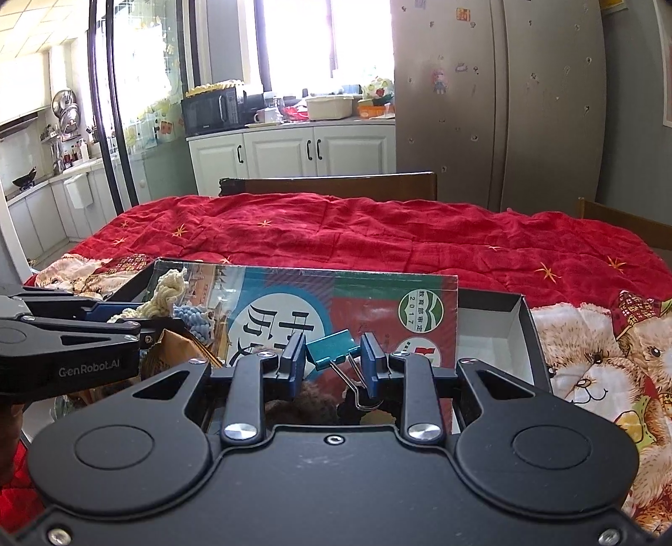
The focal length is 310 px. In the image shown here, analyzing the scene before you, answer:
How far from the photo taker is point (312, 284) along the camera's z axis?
220 millimetres

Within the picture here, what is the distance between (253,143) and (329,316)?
1.704 meters

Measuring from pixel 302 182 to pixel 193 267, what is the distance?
427mm

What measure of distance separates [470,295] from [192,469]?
0.197 meters

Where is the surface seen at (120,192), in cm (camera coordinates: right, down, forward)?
(-127.3, -42.9, 151.2)

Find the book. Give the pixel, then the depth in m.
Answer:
[336,303], 0.210 m

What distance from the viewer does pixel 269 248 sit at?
0.354 metres

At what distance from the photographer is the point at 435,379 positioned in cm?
8.5

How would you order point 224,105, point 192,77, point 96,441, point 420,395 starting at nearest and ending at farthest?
point 96,441 < point 420,395 < point 224,105 < point 192,77

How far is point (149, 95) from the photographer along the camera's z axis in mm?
1552

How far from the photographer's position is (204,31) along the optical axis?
5.477 ft

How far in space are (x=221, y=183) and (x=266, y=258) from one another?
15.06 inches

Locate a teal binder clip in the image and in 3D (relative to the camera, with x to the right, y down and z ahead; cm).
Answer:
(330, 347), at (-0.2, 3.8, 14.0)

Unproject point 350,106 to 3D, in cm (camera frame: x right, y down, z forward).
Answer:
(9.1, -88.7, 160.4)

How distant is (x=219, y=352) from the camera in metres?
0.203

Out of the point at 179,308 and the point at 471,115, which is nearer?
the point at 179,308

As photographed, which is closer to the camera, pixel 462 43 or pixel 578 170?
pixel 462 43

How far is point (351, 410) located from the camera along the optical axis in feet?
0.466

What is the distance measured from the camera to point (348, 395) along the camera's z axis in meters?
0.144
